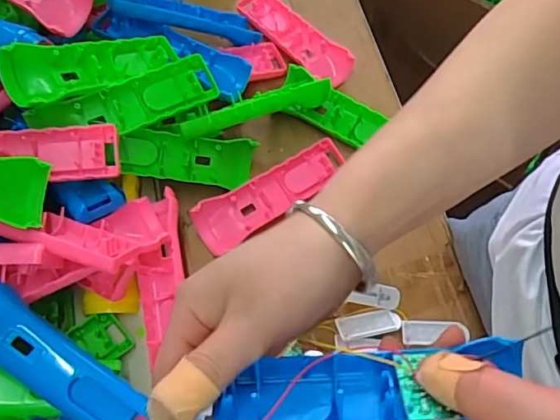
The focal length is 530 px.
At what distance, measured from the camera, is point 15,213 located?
37.4 cm

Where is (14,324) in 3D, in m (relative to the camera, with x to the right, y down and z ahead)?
(-0.183, 0.079, 0.367)

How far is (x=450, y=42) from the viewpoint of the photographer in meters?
0.637

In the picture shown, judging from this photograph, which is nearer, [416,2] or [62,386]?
[62,386]

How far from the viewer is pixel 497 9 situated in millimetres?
295

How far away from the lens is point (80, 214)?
0.419m

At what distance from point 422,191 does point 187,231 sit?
28.4 centimetres

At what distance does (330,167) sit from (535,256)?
217 mm

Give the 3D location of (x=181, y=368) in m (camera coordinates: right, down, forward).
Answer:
(-0.041, 0.066, 0.221)

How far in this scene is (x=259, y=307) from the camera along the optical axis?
23.0 centimetres

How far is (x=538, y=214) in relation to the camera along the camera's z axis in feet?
1.198

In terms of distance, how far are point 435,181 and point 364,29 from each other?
38.7 cm

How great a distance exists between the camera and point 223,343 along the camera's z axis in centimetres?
22.5

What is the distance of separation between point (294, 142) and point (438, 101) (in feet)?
0.909

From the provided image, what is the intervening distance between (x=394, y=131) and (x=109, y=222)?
10.34 inches

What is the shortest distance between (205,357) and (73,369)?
0.197 m

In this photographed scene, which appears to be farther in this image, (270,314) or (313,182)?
(313,182)

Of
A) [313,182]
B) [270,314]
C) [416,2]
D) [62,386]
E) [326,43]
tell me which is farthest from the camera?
[416,2]

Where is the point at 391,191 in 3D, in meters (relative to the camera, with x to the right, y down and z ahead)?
(0.055, -0.009, 0.262)

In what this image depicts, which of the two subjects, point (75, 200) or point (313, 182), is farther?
point (313, 182)

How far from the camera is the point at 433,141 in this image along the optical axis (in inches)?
10.33

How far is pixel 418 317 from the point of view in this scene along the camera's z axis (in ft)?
1.525

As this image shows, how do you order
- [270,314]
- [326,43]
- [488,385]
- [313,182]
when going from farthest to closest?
[326,43] > [313,182] > [270,314] > [488,385]
